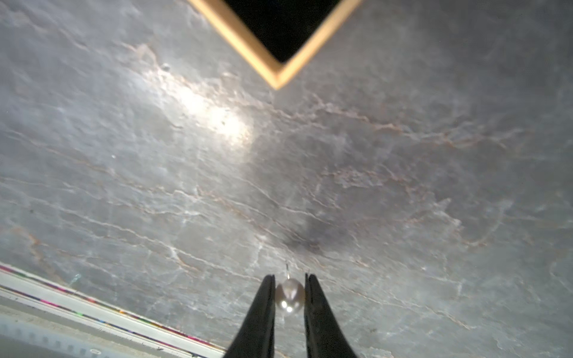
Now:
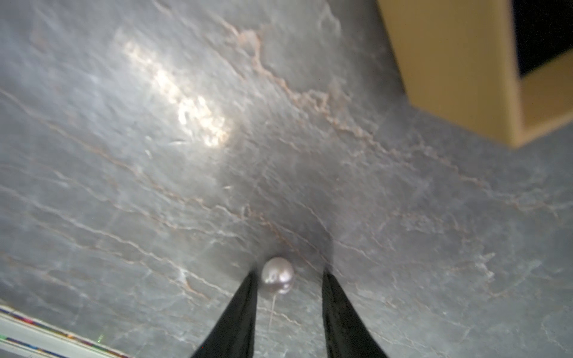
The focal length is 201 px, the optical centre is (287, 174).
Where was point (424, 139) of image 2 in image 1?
[320, 97]
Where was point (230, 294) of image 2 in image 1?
[215, 265]
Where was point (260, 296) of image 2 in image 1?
[241, 266]
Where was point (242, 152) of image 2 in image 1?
[176, 142]
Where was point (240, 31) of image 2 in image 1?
[136, 47]
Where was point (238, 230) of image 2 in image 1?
[199, 208]
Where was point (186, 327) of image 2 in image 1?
[194, 297]
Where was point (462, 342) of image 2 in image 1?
[460, 299]
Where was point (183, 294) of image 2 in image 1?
[180, 268]
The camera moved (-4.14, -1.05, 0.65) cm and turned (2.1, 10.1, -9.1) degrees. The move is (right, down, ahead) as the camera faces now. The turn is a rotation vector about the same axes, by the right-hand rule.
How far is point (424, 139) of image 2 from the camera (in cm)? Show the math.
Same point in image 1: (320, 97)
Lens distortion: small
With the camera's turn undone = (320, 97) rotated by (-2.1, -10.1, 9.1) degrees = (295, 110)
Parallax in x = 295 − 424 = -129 px
Pixels from centre = 295 − 287 = 8 px
Depth = (focal length × move right − pixels from centre × move ahead) ÷ parallax = (201 × (-4.14) − 8 × 0.65) ÷ (-129) = (-832.14 − 5.2) ÷ (-129) = -837.34 ÷ (-129) = 6.5 cm
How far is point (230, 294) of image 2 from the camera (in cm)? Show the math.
Same point in image 1: (215, 265)
Lens distortion: small, but non-square pixels can throw off triangulation
Depth ≈ 10.0 cm
